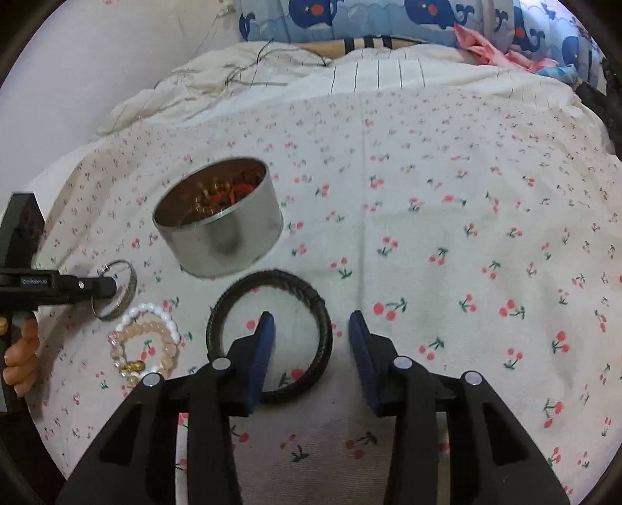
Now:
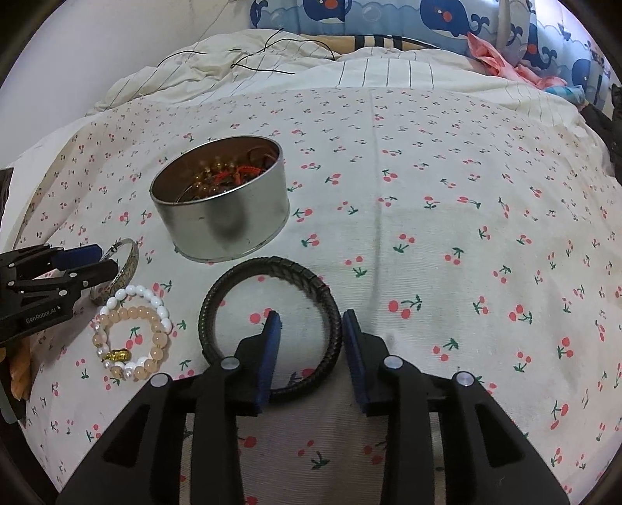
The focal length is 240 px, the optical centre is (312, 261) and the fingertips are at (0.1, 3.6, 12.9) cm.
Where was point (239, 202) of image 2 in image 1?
[233, 221]
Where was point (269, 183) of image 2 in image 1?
[260, 200]
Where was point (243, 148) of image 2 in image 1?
[237, 169]
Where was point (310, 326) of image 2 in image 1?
[302, 330]
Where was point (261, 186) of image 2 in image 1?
[252, 204]
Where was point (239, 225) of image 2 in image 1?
[236, 243]
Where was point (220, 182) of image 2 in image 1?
[218, 202]
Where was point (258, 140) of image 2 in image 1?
[250, 162]
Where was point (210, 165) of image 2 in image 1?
[208, 187]
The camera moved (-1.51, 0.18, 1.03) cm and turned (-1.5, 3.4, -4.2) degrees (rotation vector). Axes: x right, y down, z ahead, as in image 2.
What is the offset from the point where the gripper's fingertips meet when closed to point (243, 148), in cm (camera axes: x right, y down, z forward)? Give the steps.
In image 1: (237, 169)
Lens distortion: large, but it mostly cancels out here
With the camera's turn undone = (237, 169) rotated by (1.5, -3.4, 4.2) degrees = (228, 154)
Disparity in x = 228 - 243 = -15 px
Pixels from centre = 228 - 312 = -84 px
Depth = (focal length * move right - pixels from centre * move ahead) / disparity = (240 * (-1.51) - (-84) * 1.03) / (-15) = (-362.4 - (-86.52)) / (-15) = -275.88 / (-15) = 18.4 cm
Right of the camera ~ -5.9 cm
Down from the camera ~ -9.7 cm
From the fingertips = (right, down, depth) - fingertips = (-5.9, -9.7, 18.4) - (0.1, 3.6, 12.9) = (-6.0, -13.3, 5.5) cm
Between the fingers? no
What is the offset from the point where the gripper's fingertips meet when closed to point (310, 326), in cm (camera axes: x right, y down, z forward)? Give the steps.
In image 1: (302, 330)
Lens distortion: small
With the camera's turn undone = (302, 330) rotated by (1.5, -3.4, 4.2) degrees = (283, 322)
Disparity in x = 283 - 310 = -27 px
Pixels from centre = 283 - 312 = -29 px
Depth = (focal length * move right - pixels from centre * move ahead) / disparity = (240 * (-1.51) - (-29) * 1.03) / (-27) = (-362.4 - (-29.87)) / (-27) = -332.53 / (-27) = 12.3 cm
Right of the camera = (x - centre x) * depth / focal length = (310 - 312) * 12.3 / 240 = -0.1 cm
Down from the camera = (y - centre y) * depth / focal length = (326 - 261) * 12.3 / 240 = 3.3 cm
From the fingertips = (right, down, depth) - fingertips = (-0.1, 3.3, 12.3) - (0.1, 3.6, 12.9) = (-0.2, -0.3, -0.6) cm
Between the fingers? yes
